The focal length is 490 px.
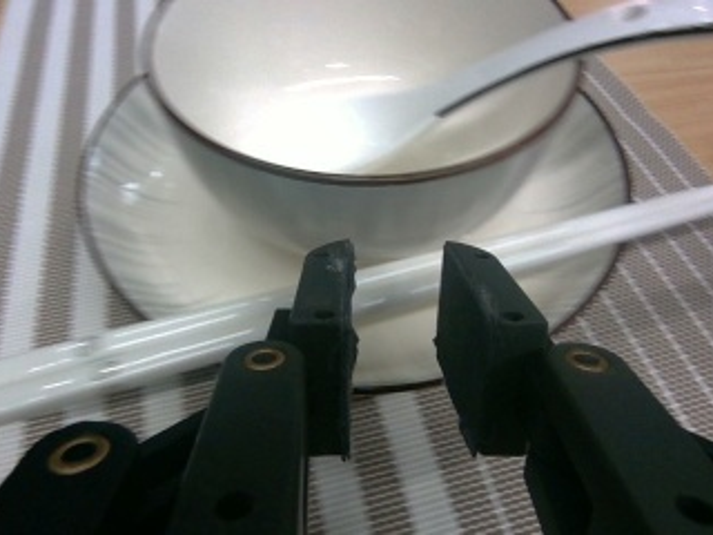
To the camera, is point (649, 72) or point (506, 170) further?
point (649, 72)

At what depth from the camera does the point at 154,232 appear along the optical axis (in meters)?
0.164

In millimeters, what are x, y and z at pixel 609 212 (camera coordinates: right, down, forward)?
(75, -16, 143)

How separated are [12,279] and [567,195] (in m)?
0.199

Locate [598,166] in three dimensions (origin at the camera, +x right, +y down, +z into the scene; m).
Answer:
(0.084, -0.035, 0.168)

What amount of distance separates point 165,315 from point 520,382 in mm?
98

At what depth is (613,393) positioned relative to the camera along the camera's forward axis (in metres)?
0.064

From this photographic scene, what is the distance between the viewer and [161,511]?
5.9 cm

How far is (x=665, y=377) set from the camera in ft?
0.498

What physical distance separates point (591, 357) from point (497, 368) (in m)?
0.014

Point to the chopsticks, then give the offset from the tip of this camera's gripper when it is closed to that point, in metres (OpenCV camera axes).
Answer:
[658,210], offset (0.081, -0.024, 0.029)

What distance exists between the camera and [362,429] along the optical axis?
0.463 feet

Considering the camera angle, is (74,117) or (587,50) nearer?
(587,50)

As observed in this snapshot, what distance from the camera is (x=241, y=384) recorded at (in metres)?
0.065

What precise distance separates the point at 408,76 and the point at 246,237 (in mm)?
83

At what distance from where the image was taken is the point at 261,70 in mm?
161

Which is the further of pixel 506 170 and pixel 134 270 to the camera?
pixel 134 270

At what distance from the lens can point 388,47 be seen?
0.173 metres
